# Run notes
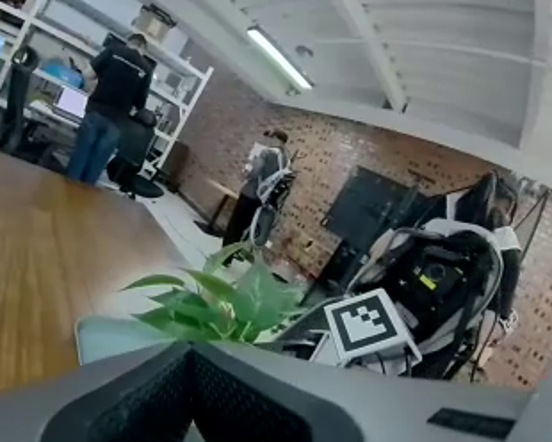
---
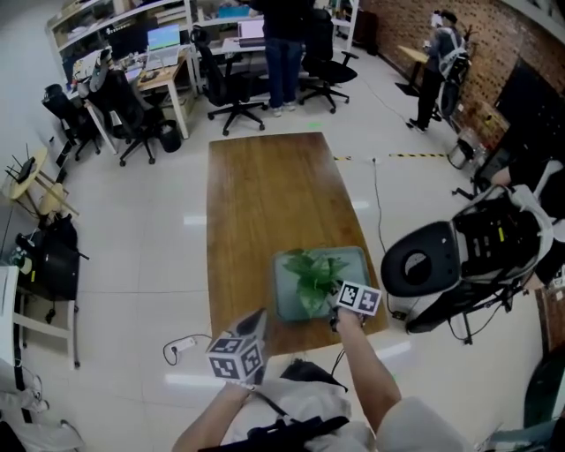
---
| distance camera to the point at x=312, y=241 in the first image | 3.14 m |
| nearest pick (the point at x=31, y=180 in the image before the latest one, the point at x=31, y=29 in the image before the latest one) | The point at x=31, y=180 in the image before the latest one |
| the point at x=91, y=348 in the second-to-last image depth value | 0.27 m |
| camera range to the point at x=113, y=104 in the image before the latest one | 1.67 m |
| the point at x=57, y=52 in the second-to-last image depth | 1.90 m |
